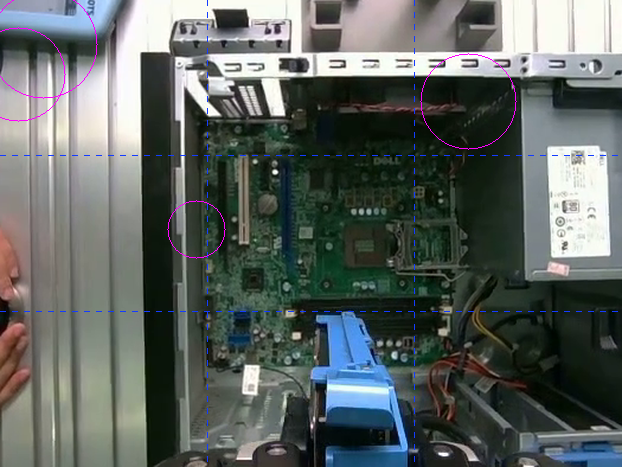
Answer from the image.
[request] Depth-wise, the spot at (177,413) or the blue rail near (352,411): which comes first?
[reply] blue rail near (352,411)
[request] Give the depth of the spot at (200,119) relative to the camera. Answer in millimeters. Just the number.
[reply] 454
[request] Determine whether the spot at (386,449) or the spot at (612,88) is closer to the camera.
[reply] spot at (386,449)
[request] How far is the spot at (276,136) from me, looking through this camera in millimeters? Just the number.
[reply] 463
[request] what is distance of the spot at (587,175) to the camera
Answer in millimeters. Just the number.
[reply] 321
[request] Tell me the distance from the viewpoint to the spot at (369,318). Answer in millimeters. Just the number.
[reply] 455
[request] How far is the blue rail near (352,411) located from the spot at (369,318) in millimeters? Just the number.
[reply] 340
